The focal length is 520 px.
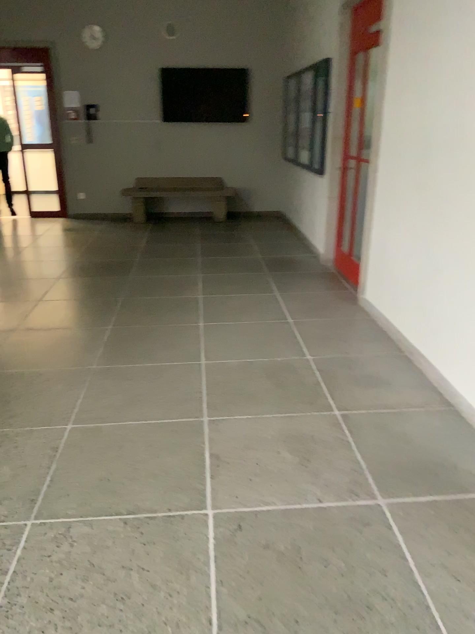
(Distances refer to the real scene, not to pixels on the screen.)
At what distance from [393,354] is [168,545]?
2.07m

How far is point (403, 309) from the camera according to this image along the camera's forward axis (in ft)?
11.6

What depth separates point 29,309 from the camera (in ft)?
13.9

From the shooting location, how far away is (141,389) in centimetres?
299

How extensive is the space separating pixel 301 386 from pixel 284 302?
1466 millimetres

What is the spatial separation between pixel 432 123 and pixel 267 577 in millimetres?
2564

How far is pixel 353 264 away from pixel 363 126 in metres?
1.12

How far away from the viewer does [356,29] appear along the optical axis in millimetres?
4074

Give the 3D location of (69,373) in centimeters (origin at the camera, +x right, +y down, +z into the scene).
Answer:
(-101, 39, 316)

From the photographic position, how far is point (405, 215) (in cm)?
345

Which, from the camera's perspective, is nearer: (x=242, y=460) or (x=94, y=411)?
(x=242, y=460)

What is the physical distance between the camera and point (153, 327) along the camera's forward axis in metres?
3.86

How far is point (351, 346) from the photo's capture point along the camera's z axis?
352cm

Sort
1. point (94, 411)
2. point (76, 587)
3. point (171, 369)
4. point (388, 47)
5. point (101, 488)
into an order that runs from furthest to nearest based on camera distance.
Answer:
1. point (388, 47)
2. point (171, 369)
3. point (94, 411)
4. point (101, 488)
5. point (76, 587)

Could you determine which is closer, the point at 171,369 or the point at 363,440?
the point at 363,440

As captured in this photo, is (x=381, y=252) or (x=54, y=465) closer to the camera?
(x=54, y=465)

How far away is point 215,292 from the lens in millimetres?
4641

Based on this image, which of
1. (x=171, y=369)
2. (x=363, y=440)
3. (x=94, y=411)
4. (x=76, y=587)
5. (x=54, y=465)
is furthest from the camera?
(x=171, y=369)

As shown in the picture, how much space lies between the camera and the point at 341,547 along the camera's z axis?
1876 millimetres

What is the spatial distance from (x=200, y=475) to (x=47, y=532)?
2.11 feet

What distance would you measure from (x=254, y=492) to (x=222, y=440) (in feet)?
1.32

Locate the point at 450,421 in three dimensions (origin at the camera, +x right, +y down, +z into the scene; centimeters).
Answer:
(109, 56, 267)

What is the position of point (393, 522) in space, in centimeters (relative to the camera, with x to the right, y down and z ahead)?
(60, 81, 199)
